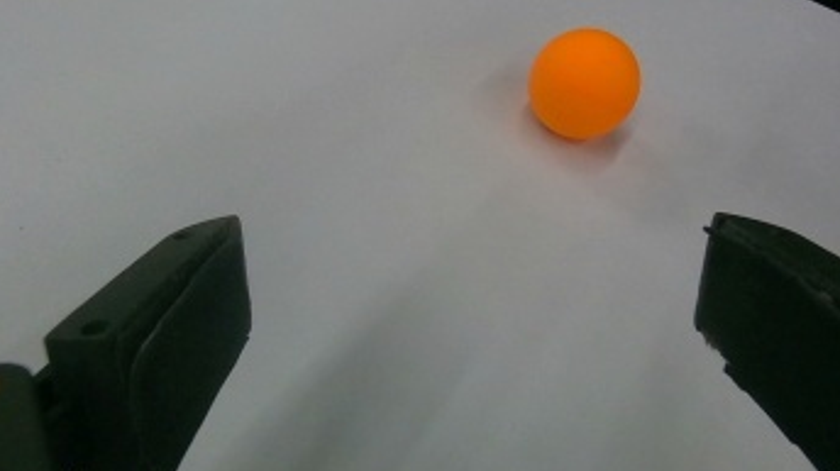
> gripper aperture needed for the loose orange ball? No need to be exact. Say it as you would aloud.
thirty-eight millimetres
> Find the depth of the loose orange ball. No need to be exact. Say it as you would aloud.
one hundred eighty-one millimetres
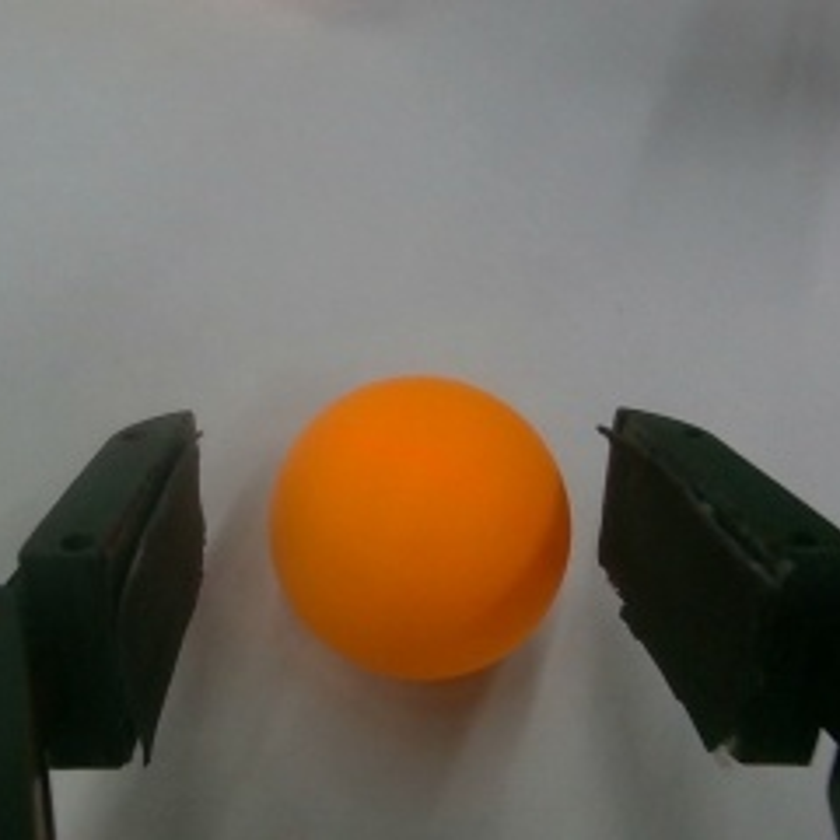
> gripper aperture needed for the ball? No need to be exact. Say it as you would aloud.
thirty-eight millimetres
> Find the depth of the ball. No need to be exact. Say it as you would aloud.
eighty-nine millimetres
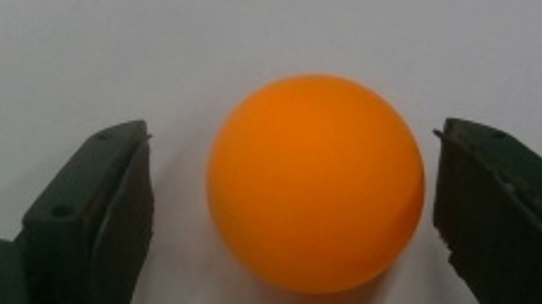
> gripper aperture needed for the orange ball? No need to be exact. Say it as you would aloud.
thirty-seven millimetres
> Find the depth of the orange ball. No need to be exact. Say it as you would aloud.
eighty-two millimetres
